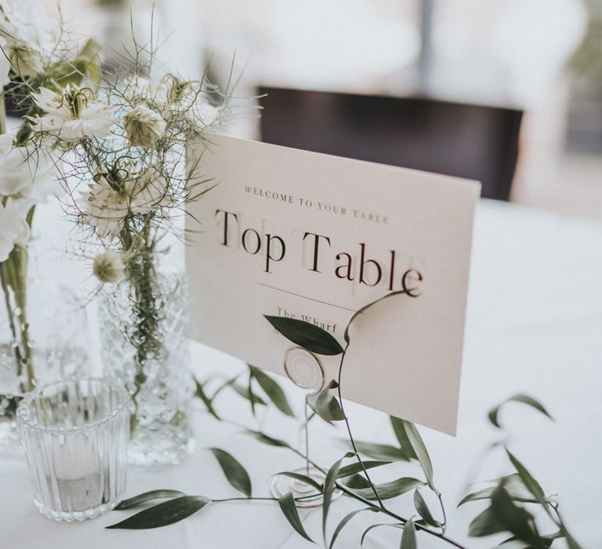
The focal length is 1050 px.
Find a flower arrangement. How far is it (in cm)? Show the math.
Position in the image: (132, 214)
Opposite edges: (135, 41), (157, 462)
Apparent span = √((157 − 135)² + (462 − 41)²) = 422 px
Actual span ≈ 22.8 cm
Distance = focal length × actual span / apparent span = 1050 × 22.8 / 422 = 56.7 cm
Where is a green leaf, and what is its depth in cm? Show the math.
Position in the image: (164, 513)
Opposite edges: (107, 528), (210, 499)
Apparent span = √((210 − 107)² + (528 − 499)²) = 107 px
Actual span ≈ 5.8 cm
Distance = focal length × actual span / apparent span = 1050 × 5.8 / 107 = 56.9 cm
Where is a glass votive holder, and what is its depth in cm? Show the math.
Position in the image: (76, 445)
Opposite edges: (76, 379), (76, 519)
Apparent span = 519 − 379 = 140 px
Actual span ≈ 7.6 cm
Distance = focal length × actual span / apparent span = 1050 × 7.6 / 140 = 57.0 cm
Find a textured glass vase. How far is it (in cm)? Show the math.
Position in the image: (150, 364)
Opposite edges: (141, 284), (163, 464)
Apparent span = √((163 − 141)² + (464 − 284)²) = 181 px
Actual span ≈ 10.6 cm
Distance = focal length × actual span / apparent span = 1050 × 10.6 / 181 = 61.5 cm
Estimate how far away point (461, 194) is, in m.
0.51
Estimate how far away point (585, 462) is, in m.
0.64
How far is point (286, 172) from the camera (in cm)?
56.5
